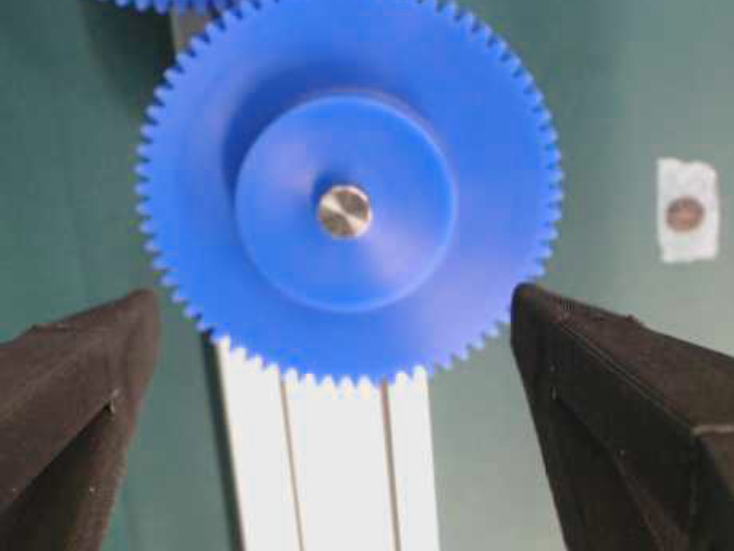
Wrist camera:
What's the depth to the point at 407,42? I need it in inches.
7.5 in

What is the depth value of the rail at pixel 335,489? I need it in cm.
32.7 cm

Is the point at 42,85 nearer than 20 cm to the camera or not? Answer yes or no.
no

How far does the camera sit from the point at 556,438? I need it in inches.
5.6 in

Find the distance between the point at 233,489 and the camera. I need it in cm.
35.2 cm

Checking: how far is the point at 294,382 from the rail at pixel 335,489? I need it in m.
0.040 m

